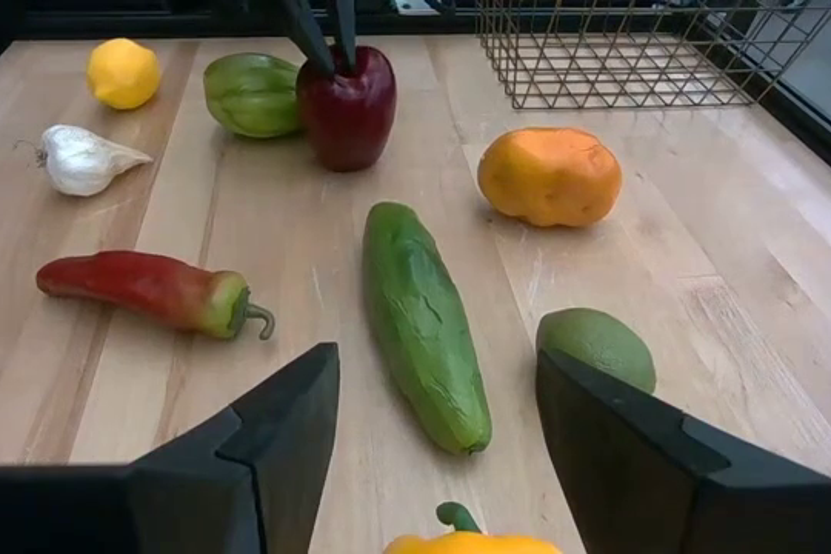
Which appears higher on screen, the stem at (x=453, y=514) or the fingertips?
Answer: The fingertips are higher in the image.
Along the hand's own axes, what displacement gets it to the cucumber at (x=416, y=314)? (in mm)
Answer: In the gripper frame, the offset from the fingertips to the cucumber at (x=416, y=314) is 2 mm to the left, 46 mm down and 127 mm forward.
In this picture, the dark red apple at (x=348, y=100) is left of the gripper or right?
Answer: Relative to the end effector, the dark red apple at (x=348, y=100) falls on the left.
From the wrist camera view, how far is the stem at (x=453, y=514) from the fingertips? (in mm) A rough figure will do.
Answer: The stem at (x=453, y=514) is located 102 mm from the end effector's fingertips.
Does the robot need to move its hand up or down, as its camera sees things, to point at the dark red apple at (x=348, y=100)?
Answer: For the jaws to point directly at the dark red apple at (x=348, y=100), the camera frame direction is up.
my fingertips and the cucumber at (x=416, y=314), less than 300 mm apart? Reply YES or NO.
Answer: YES.
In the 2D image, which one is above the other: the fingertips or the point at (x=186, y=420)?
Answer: The fingertips appear above the point at (x=186, y=420) in the 2D image.
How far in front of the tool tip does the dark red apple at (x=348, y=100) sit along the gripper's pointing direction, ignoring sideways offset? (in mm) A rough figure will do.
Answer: The approach depth from the fingertips to the dark red apple at (x=348, y=100) is about 248 mm.
